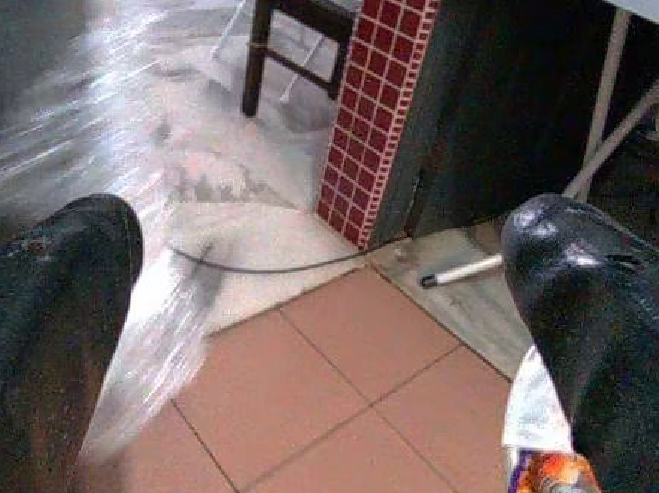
Depth estimate for pixel <367, 182>, please. Measure in inches. 47.9 in
Checking: how far is pixel <377, 234> from my camera right now? Measure in inches. 51.0 in
How far are pixel <234, 261> and pixel <586, 283> from each other? Measure in inches. 44.9 in
What distance separates pixel <294, 335> from the camera? Measure in inches. 43.1 in
